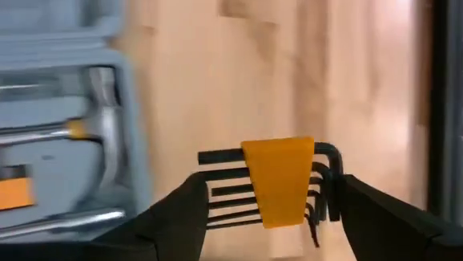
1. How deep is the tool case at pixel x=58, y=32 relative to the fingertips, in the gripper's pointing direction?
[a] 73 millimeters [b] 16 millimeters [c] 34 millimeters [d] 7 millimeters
[a]
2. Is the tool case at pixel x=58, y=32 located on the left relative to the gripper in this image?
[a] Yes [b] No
[a]
